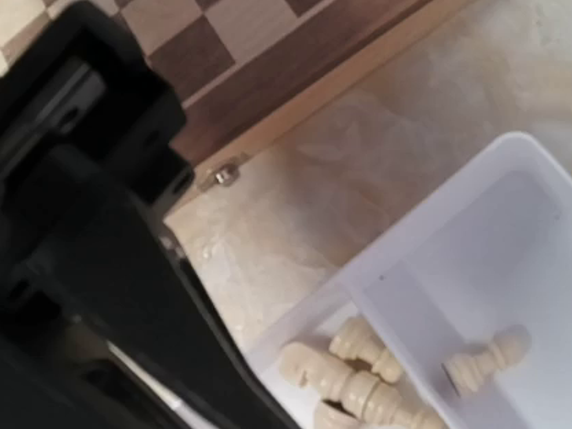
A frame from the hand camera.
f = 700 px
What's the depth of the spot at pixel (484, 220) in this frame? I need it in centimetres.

26 cm

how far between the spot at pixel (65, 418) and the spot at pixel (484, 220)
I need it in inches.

7 in

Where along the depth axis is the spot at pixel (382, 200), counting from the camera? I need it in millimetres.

274 mm

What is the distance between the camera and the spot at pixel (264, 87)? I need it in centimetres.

27 cm

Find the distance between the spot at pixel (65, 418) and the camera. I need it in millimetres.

119 mm

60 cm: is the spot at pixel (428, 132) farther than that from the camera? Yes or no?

no

